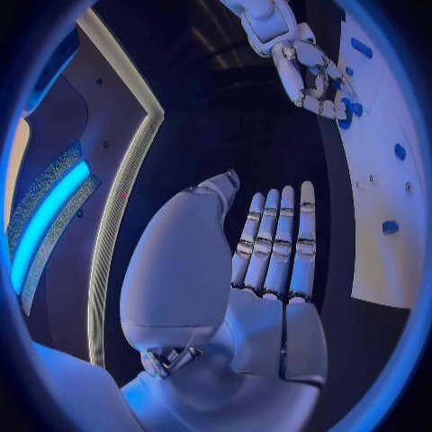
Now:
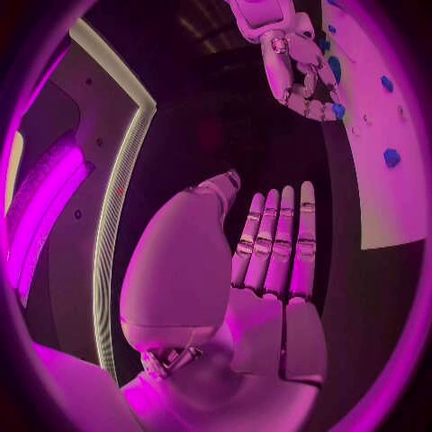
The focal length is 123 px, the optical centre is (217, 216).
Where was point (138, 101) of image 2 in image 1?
[146, 108]
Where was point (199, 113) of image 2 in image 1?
[206, 129]
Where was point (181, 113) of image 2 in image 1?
[188, 126]
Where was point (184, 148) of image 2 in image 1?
[189, 162]
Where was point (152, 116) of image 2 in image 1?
[159, 124]
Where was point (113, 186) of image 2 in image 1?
[117, 190]
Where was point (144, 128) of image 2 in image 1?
[151, 135]
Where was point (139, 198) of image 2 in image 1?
[142, 206]
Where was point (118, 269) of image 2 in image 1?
[116, 272]
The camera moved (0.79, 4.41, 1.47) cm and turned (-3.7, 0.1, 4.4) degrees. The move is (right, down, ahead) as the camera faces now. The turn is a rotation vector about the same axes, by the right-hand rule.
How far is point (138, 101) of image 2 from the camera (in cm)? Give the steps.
In image 1: (146, 108)
Lens distortion: too large to triangulate
Estimated depth ≈ 109.7 cm
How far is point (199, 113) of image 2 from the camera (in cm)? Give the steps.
In image 1: (206, 129)
Lens distortion: too large to triangulate
Estimated depth ≈ 89.0 cm
